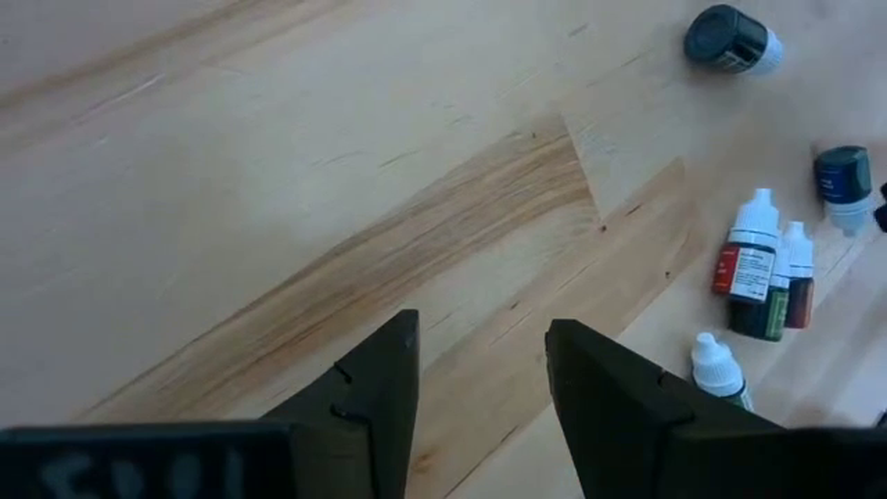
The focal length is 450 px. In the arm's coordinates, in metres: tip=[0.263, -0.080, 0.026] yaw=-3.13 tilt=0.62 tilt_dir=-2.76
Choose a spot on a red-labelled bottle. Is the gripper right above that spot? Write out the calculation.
Red-labelled bottle: pixel (743, 269)
Where the gripper would land: (440, 312)
Offset right in the image: about 0.131 m
Offset up in the image: about 0.001 m
Image right, in the arm's axes = (cos(yaw), sin(yaw)) = (cos(-3.13), sin(-3.13)) = (-1.000, -0.012)
Image up, in the arm's axes = (-sin(yaw), cos(yaw)) = (0.012, -1.000)
Move = offset right * image right + offset up * image up = 0.131 * (-1.000, -0.012) + 0.001 * (0.012, -1.000) = (-0.131, -0.003) m
New position = tip + move = (0.263, -0.080) + (-0.131, -0.003) = (0.132, -0.083) m
Distance to move = sqrt((-0.131)^2 + (-0.003)^2) = 0.131 m
Lined up (within 0.02 m)? 0.131 >= 0.02, so no
